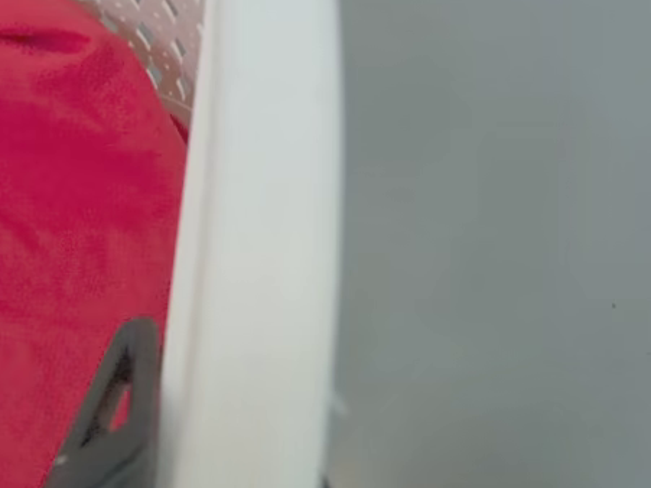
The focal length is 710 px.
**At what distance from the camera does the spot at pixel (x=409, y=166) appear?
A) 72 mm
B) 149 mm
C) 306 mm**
C

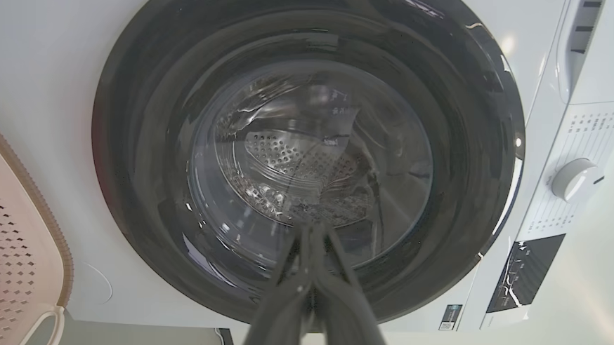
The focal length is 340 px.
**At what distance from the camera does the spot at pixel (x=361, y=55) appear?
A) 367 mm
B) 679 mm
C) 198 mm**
A

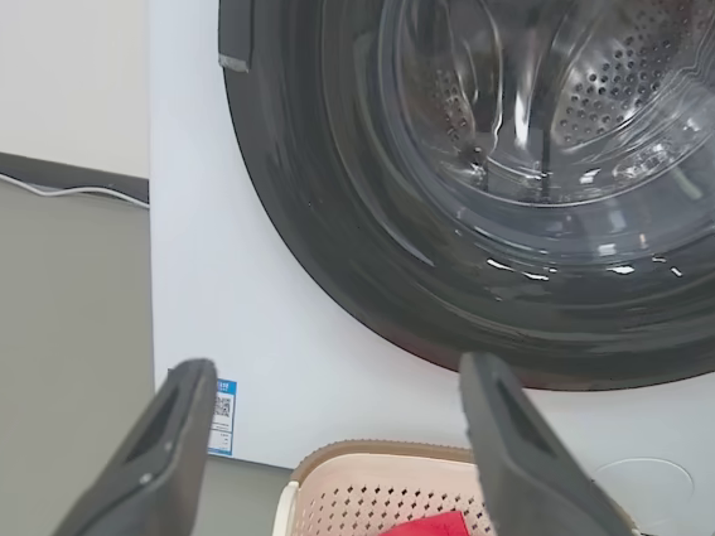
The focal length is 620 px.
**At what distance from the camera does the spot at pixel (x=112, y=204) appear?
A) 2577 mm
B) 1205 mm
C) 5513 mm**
B

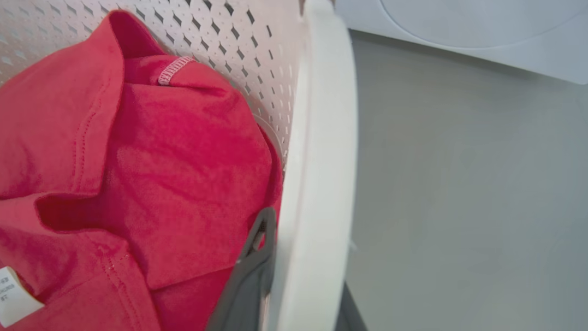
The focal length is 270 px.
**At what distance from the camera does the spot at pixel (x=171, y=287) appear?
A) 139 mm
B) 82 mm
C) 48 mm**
A

